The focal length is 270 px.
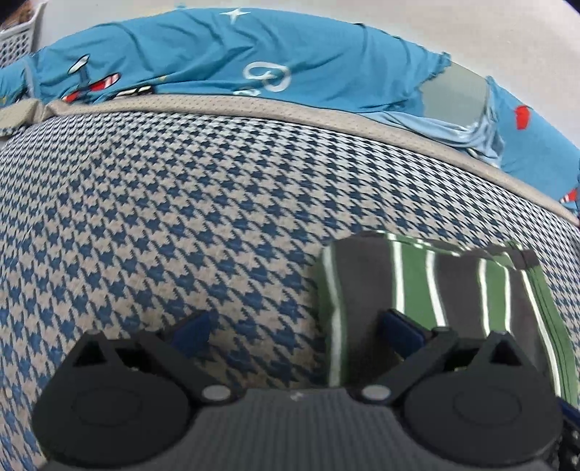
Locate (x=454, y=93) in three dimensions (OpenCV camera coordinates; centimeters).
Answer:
(26.6, -26.2, 33.9)

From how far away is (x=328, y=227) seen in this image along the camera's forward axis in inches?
9.18

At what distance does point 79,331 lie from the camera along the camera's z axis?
0.435ft

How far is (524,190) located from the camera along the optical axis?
0.378m

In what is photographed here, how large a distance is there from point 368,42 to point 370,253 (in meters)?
0.362

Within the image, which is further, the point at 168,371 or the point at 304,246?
the point at 304,246

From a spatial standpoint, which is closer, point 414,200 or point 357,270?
point 357,270

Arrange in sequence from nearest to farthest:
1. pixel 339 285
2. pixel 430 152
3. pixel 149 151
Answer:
pixel 339 285, pixel 149 151, pixel 430 152

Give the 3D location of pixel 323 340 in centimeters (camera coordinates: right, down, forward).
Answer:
(1.8, 5.9, 17.0)

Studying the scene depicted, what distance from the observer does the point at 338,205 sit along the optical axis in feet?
0.830

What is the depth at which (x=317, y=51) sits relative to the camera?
327 millimetres

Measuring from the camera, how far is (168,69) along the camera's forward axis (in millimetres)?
333

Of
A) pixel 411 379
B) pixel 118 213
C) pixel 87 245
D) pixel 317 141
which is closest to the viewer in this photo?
pixel 411 379

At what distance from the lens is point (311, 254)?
21.2cm

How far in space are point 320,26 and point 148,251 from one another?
39.8cm

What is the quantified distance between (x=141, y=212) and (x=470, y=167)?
1.533ft

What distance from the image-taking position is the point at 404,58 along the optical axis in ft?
1.051

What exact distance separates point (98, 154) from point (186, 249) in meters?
0.202

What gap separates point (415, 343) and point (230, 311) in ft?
0.383

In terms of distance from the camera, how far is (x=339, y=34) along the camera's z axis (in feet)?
1.029

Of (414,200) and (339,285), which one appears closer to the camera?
(339,285)

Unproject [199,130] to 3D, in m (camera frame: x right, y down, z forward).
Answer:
(-0.125, -0.155, 0.311)

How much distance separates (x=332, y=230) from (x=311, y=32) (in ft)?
1.070
